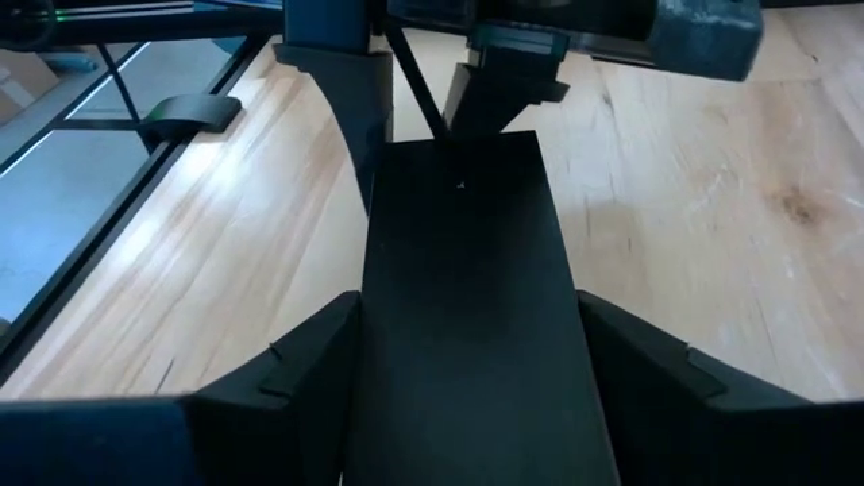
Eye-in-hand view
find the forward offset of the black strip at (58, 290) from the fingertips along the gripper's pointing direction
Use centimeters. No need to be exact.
Roughly 7 centimeters.

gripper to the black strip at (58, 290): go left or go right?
Pretty sure it's left.

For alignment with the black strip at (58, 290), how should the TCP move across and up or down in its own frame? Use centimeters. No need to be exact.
Move the gripper 17 centimeters to the left and 3 centimeters down.

